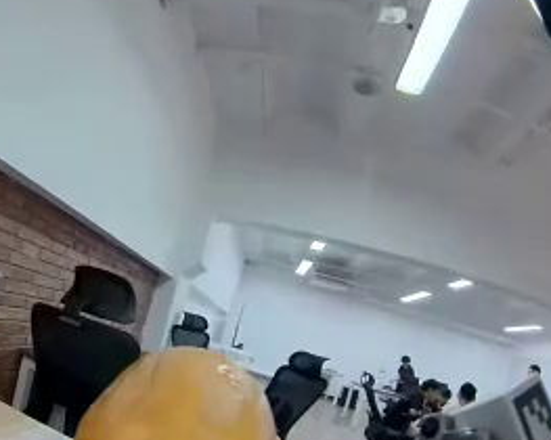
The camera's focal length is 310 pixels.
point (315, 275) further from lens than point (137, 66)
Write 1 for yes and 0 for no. 1
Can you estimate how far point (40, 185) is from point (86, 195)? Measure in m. It's about 0.32m.
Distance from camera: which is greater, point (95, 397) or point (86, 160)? That would be point (86, 160).
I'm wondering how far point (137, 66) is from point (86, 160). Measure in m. I get 0.67m.
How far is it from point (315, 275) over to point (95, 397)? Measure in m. 5.23m
